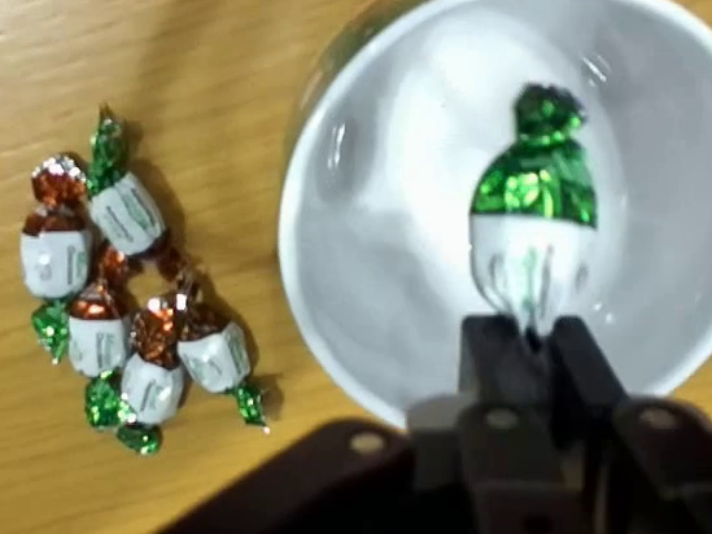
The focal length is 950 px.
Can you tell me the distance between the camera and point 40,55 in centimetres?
27.9

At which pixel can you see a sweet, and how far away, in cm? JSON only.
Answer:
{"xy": [537, 201], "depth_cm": 17.5}

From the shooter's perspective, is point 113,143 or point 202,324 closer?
point 113,143

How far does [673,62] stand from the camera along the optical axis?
0.22 meters

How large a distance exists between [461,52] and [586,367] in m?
0.15

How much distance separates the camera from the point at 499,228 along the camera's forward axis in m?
0.17

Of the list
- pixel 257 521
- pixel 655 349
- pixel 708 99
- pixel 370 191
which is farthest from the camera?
pixel 370 191

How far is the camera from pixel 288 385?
0.33 m

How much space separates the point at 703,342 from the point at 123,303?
0.583ft

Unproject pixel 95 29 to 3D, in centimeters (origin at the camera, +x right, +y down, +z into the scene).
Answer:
(-7.6, -6.9, 27.8)

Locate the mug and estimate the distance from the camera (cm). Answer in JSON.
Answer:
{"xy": [368, 235], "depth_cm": 27.2}

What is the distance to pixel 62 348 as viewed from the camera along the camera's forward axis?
30.2 centimetres

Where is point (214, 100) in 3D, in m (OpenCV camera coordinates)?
(-0.043, -0.051, 0.289)

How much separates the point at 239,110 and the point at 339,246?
0.209ft

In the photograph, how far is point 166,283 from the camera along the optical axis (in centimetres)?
30.8

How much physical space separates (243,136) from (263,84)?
17mm

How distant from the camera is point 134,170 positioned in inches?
11.60

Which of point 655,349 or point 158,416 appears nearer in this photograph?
point 655,349

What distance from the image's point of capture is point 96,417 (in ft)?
1.03
